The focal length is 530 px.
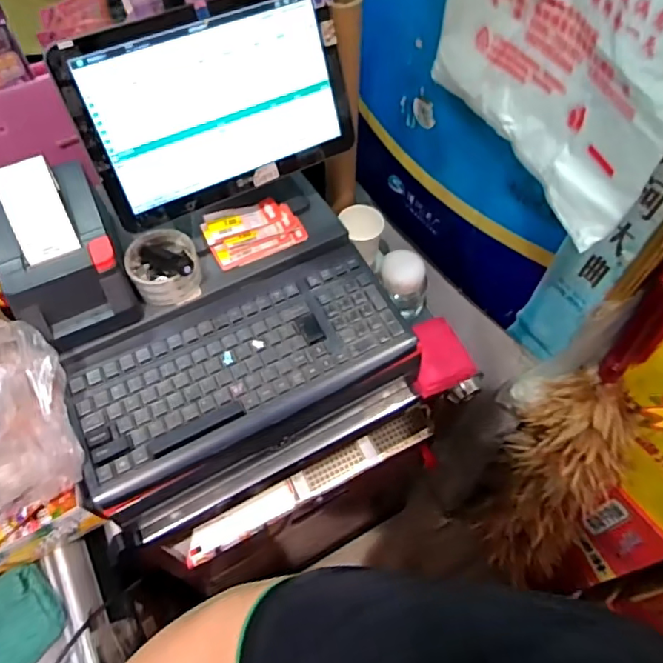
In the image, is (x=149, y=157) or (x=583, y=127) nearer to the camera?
(x=583, y=127)

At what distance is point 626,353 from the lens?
0.639m

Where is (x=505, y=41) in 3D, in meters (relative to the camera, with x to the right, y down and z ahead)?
(0.172, -0.289, 0.498)

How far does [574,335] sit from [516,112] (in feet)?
0.939

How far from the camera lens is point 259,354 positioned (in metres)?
0.614

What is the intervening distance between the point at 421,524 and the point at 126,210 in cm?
119.1

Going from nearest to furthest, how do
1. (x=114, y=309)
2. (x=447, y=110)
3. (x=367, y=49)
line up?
(x=114, y=309), (x=447, y=110), (x=367, y=49)

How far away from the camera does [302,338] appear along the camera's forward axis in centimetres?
62.4

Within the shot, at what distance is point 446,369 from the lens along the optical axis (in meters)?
0.714

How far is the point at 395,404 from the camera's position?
0.750 meters

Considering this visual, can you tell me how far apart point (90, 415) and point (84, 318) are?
0.106 metres

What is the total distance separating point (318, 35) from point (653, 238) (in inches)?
15.84

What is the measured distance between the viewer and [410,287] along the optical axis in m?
0.718

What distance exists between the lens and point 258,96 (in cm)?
55.0

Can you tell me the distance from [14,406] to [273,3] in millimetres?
512

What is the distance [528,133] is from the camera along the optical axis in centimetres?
50.7

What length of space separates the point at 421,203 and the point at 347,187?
114 millimetres

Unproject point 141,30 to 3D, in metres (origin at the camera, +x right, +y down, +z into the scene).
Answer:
(-0.188, -0.297, 0.476)

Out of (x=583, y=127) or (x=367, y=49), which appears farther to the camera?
(x=367, y=49)

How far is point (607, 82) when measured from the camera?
0.401m

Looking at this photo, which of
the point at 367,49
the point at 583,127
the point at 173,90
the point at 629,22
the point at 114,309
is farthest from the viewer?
the point at 367,49

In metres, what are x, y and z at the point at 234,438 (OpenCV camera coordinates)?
(-0.106, 0.113, 0.583)
